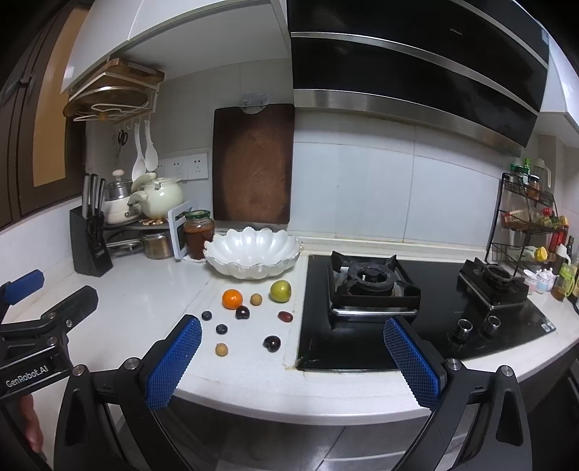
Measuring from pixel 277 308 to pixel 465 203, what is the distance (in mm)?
772

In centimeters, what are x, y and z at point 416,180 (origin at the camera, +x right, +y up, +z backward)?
(42.2, 23.1, -65.0)

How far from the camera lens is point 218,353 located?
33.1cm

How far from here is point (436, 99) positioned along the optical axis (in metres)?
0.429

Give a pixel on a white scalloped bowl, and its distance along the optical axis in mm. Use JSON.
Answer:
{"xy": [252, 254], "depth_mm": 711}

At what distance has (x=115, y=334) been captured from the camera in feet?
1.094

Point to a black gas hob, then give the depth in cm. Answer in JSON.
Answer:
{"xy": [376, 286], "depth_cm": 47.0}

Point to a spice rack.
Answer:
(528, 225)

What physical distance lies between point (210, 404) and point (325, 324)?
0.260 m

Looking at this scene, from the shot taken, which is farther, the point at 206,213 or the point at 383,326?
the point at 206,213

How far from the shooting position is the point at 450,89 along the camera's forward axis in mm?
396

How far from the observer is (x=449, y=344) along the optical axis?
33.6 cm

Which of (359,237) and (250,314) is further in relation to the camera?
(359,237)

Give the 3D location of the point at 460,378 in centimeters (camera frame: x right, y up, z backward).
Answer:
(6.1, -4.7, -5.3)

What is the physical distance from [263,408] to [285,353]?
11.5 cm

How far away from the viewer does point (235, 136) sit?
63.8cm

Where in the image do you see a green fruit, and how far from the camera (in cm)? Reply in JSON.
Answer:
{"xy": [280, 291], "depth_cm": 47.4}

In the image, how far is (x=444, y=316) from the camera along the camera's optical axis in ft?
1.367

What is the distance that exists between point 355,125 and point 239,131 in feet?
1.221

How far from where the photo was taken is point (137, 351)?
312mm

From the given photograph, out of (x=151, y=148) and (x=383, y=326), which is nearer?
(x=383, y=326)
